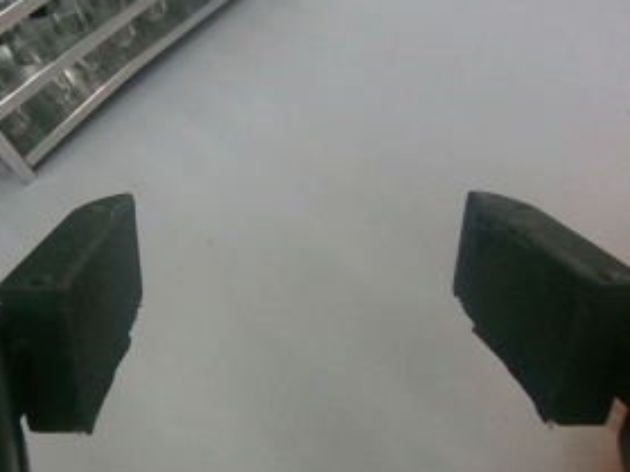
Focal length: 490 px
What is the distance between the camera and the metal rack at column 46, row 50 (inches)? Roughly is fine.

The metal rack at column 46, row 50 sits about 8 inches away.

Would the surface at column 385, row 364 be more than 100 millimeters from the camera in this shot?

Yes.

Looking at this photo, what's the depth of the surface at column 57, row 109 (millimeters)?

The depth is 220 millimeters.

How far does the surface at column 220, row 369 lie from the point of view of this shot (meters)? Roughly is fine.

0.18 meters, roughly.

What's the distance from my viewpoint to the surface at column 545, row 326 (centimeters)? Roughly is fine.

It's roughly 8 centimeters from the lens.

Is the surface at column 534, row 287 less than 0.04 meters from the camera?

No.

